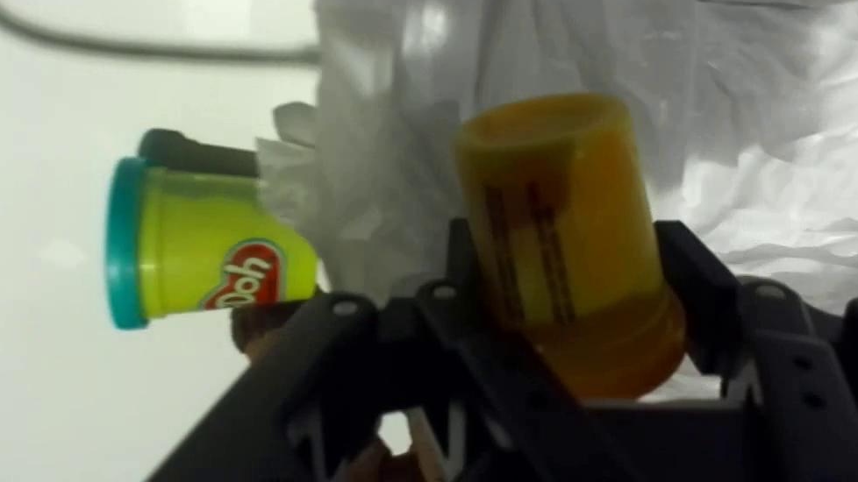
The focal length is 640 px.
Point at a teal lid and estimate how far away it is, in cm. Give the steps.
Position in the image: (122, 222)
Opposite edges: (125, 158), (125, 329)
Span in the image = 329 - 158 = 171 px
Real span ≈ 4.7 cm
Depth = focal length * real span / span in the image = 640 * 4.7 / 171 = 17.6 cm
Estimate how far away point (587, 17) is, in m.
0.18
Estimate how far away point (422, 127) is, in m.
0.18
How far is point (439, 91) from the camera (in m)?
0.18
